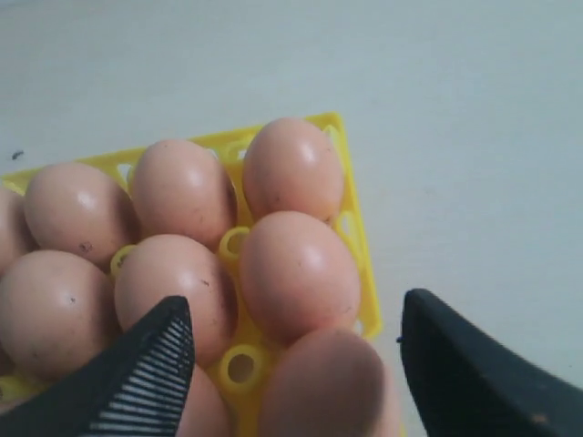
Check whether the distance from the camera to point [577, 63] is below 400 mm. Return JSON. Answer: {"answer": true}
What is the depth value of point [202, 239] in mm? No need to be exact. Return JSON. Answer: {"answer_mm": 182}
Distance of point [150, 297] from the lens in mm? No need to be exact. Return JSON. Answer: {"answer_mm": 149}
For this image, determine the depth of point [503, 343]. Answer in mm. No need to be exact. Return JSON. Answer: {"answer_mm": 185}
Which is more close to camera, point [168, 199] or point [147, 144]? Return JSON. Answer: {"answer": "point [168, 199]"}
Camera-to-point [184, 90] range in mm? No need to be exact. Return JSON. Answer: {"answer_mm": 308}
